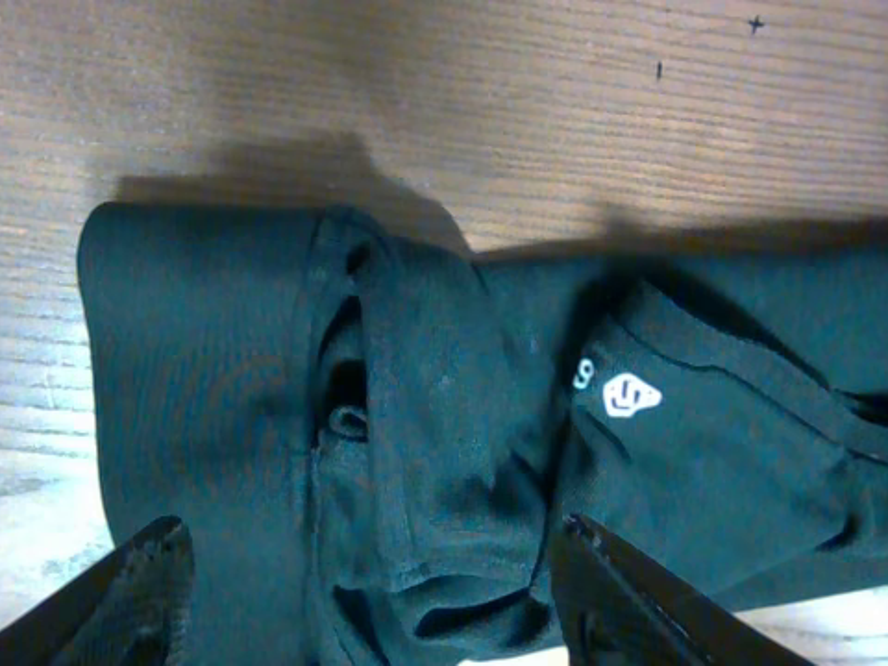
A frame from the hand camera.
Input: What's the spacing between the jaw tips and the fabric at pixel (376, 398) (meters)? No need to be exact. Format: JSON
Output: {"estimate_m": 0.08}
